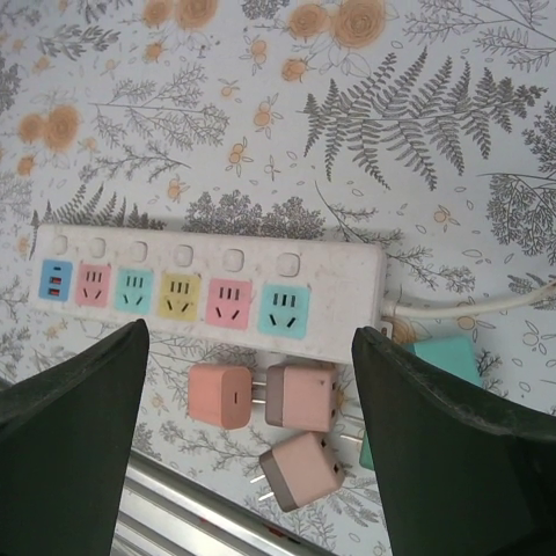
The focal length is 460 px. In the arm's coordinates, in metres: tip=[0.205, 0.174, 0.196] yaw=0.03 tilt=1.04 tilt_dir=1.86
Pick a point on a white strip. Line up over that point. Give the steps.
White strip: pixel (207, 284)
Going straight down, the gripper lands at: (360, 332)
Offset right in the image ≈ -0.103 m
Offset up in the image ≈ 0.034 m
Image right, in the arm's axes = (cos(yaw), sin(yaw)) = (cos(0.03), sin(0.03)) = (1.000, 0.030)
Image up, in the arm's axes = (-sin(yaw), cos(yaw)) = (-0.030, 1.000)
Move = offset right * image right + offset up * image up = -0.103 * (1.000, 0.030) + 0.034 * (-0.030, 1.000) = (-0.104, 0.031) m
Target = tip + move = (0.205, 0.174) + (-0.104, 0.031) = (0.101, 0.205) m
Distance to move = sqrt((-0.104)^2 + 0.031^2) = 0.109 m
Already lined up (within 0.02 m)? 0.109 >= 0.02, so no
